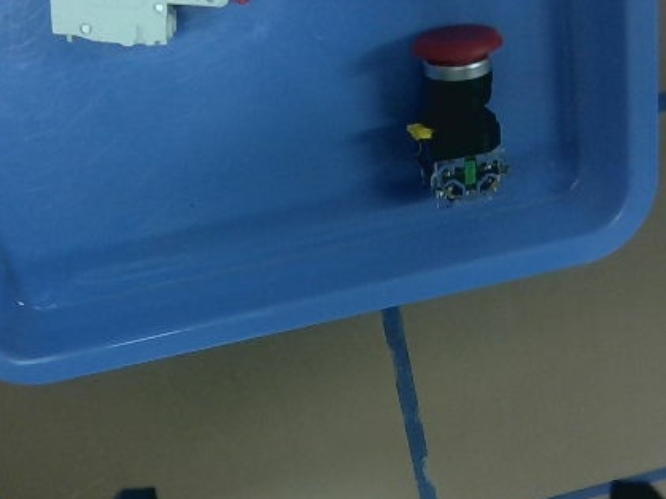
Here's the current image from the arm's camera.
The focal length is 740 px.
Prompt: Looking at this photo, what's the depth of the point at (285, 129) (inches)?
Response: 13 in

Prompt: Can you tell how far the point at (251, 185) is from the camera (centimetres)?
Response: 33 cm

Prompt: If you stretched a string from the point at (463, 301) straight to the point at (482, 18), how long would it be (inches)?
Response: 6 in

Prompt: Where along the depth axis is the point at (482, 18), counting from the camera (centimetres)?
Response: 31 cm

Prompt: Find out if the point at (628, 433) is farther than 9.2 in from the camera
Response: yes

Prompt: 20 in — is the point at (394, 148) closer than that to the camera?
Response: yes

